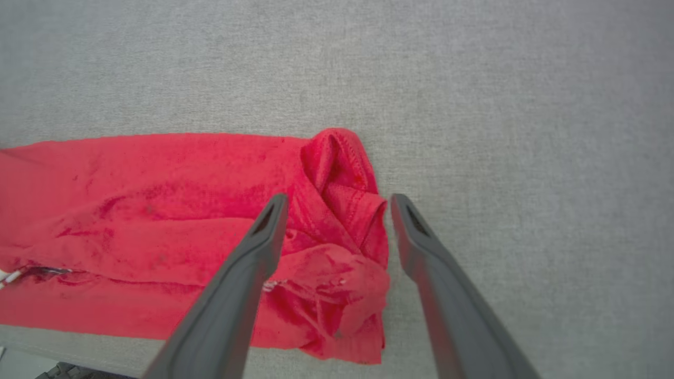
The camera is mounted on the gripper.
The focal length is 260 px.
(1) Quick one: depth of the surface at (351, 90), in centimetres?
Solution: 18.5 centimetres.
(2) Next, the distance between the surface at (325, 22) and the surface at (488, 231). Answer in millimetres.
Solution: 196 millimetres.
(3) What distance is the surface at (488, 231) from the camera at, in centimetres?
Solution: 16.0 centimetres.
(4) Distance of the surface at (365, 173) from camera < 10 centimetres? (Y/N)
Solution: N.
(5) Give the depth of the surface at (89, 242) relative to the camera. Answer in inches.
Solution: 7.0 inches.
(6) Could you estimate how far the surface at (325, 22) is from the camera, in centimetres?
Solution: 20.4 centimetres.
